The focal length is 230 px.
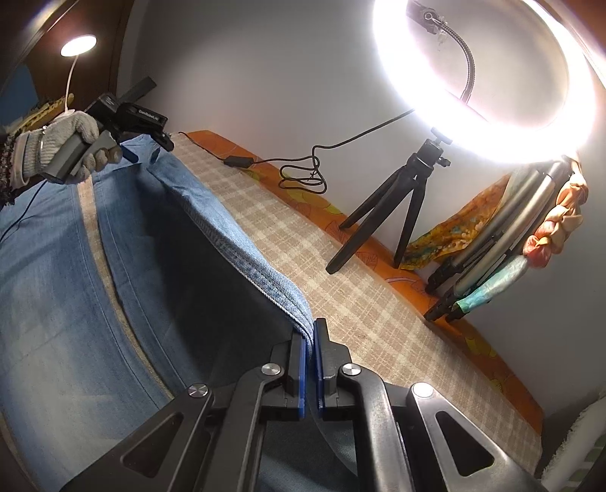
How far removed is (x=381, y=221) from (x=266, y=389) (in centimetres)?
23.8

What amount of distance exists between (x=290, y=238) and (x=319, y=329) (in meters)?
0.220

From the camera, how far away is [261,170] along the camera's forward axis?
1.357ft

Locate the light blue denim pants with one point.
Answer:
(57, 288)

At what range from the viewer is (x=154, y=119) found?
23.5cm

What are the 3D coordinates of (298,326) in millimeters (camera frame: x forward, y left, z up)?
(105, 3, -31)

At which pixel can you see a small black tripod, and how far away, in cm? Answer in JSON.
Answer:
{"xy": [377, 212], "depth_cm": 26.2}

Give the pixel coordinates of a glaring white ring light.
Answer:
[408,68]

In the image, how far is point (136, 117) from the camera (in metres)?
0.211

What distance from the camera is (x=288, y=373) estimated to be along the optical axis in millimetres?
75

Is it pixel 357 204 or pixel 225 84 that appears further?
pixel 225 84

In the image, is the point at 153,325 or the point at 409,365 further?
the point at 409,365

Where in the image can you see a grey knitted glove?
(58,141)

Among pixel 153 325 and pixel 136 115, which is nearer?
pixel 153 325

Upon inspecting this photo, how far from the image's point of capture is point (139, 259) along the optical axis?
214 millimetres

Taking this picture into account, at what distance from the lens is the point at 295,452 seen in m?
0.147

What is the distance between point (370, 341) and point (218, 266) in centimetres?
19.0

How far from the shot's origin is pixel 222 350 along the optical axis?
189 mm

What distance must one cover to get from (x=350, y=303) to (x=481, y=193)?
0.759 feet

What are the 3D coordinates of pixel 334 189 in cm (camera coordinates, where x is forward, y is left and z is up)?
(38.6, -5.2, 11.9)

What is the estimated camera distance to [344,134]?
32.7 centimetres
